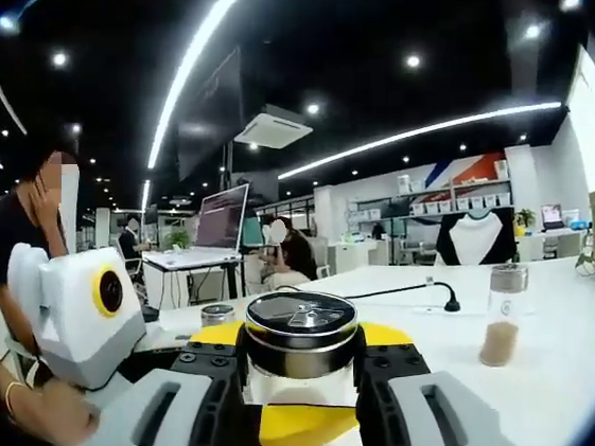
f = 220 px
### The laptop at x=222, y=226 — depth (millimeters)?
783mm.

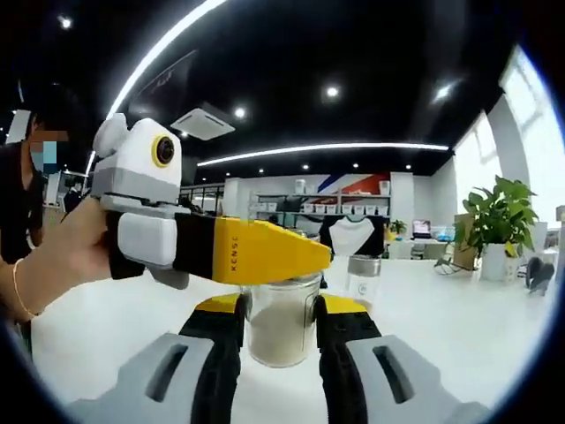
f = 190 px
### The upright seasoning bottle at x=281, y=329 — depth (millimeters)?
88mm.

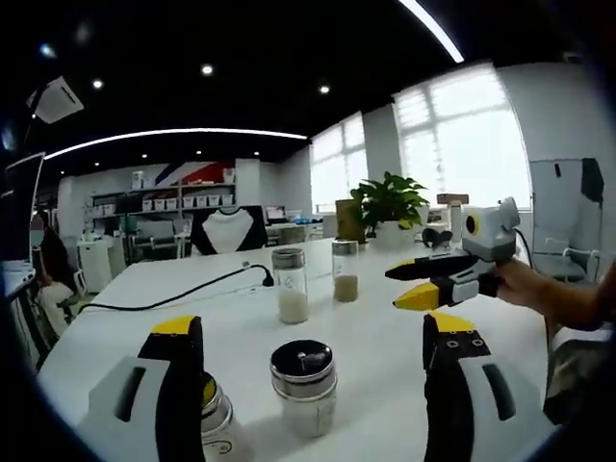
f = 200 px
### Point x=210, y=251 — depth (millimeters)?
1037mm.

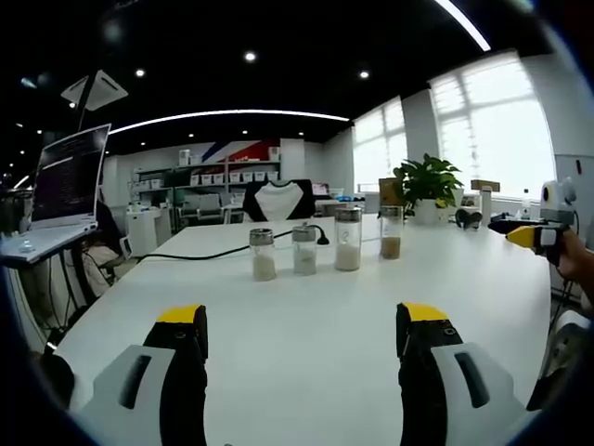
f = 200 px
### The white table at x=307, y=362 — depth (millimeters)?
149mm.

